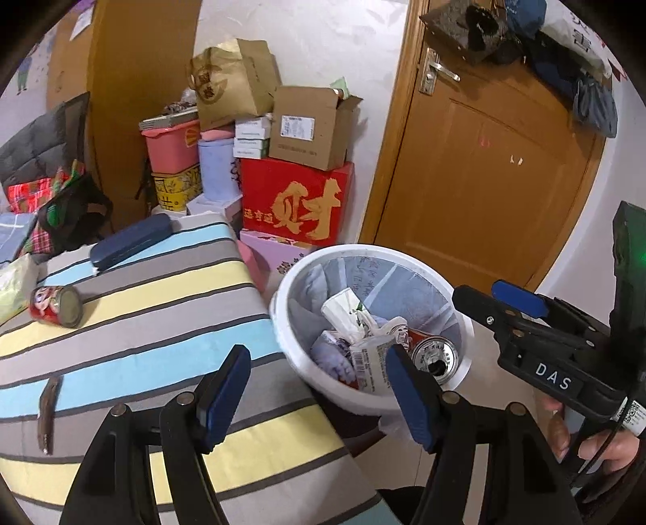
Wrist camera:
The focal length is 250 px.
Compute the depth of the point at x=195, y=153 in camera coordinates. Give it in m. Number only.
0.810

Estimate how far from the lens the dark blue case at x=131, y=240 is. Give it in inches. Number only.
11.0

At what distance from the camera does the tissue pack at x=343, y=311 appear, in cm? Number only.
36.2

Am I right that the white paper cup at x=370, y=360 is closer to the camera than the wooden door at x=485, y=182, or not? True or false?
true

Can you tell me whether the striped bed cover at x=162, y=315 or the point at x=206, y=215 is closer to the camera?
striped bed cover at x=162, y=315

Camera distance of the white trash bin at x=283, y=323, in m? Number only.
0.238

